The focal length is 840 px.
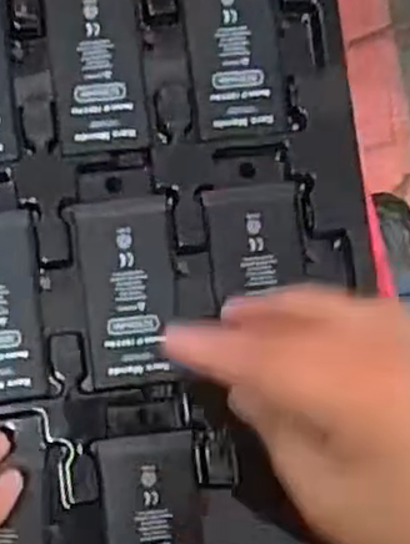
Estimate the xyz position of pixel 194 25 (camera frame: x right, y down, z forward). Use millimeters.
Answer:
(-6, -112, 406)

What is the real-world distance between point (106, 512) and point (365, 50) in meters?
0.756

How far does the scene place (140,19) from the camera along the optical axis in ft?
1.322

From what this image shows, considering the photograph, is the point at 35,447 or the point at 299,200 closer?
the point at 35,447

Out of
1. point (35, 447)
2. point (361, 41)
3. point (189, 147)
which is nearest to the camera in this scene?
point (35, 447)

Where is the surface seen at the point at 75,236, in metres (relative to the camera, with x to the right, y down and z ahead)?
(-0.059, -0.016, 0.382)

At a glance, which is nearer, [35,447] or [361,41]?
[35,447]

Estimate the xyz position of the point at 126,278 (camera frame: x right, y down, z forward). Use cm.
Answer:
(-3.5, 0.3, 38.1)

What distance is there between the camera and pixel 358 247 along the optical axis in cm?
39.8

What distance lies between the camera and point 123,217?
0.385 meters

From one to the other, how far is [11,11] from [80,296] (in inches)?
5.28

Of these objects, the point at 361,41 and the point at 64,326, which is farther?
the point at 361,41

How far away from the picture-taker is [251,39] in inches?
16.05

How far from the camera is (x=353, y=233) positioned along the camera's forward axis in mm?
397

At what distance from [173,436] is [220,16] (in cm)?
19.4

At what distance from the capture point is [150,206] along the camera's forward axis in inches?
15.29

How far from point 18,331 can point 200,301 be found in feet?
0.275

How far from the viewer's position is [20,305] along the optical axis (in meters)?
0.374

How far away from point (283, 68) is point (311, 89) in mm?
16

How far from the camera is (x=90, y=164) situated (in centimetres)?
38.8

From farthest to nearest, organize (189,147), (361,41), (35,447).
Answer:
(361,41) → (189,147) → (35,447)

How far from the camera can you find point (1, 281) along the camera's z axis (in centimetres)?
37.4

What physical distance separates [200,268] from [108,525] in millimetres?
123
